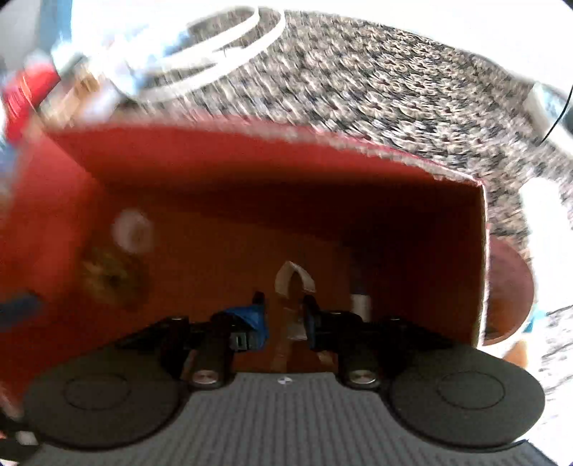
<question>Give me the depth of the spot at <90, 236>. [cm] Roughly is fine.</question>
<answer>It's 21cm away.</answer>
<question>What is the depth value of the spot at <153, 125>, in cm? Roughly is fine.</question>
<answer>Looks like 11cm.</answer>
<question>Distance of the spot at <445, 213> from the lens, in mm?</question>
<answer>The camera is 111mm from the spot at <445, 213>.</answer>
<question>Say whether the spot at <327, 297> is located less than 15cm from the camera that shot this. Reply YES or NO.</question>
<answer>NO</answer>
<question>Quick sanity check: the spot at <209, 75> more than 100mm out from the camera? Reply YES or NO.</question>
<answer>YES</answer>
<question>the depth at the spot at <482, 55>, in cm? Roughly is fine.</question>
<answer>Looks like 28cm.</answer>
